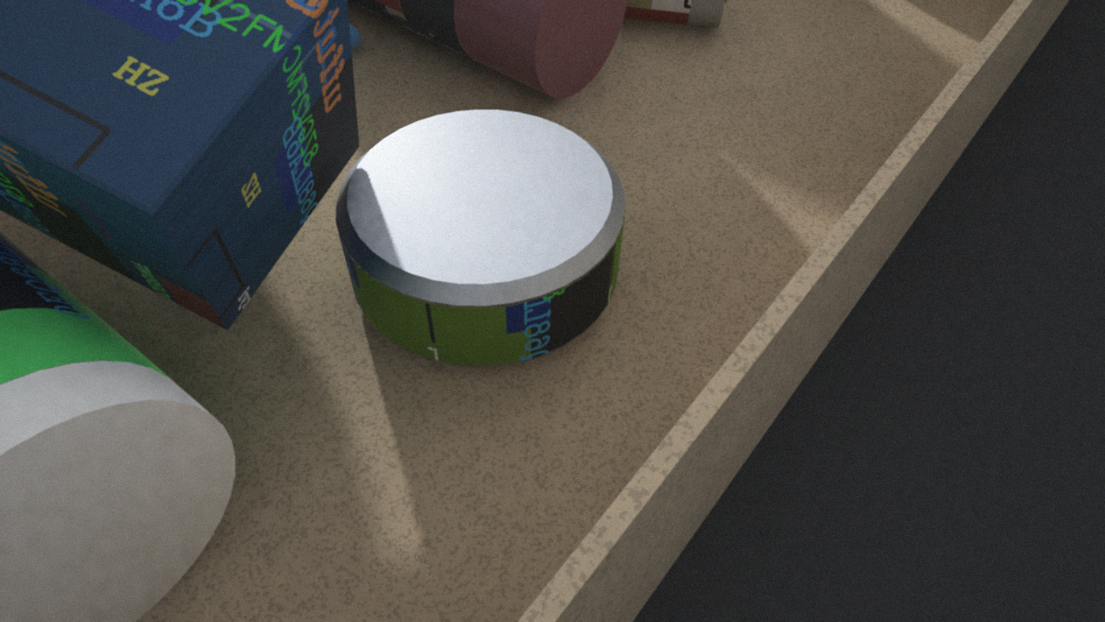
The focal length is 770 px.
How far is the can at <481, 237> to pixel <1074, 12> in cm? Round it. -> 34
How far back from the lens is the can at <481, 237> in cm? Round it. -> 21
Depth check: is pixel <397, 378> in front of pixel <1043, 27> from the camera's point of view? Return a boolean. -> True
